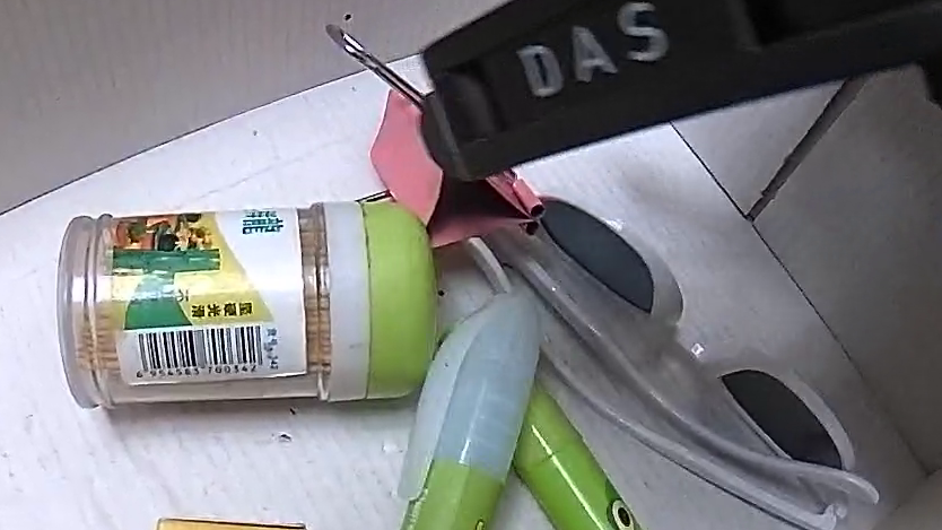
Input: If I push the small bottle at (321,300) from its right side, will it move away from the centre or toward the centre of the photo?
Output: away from the centre
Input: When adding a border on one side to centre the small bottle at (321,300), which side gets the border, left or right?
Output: left
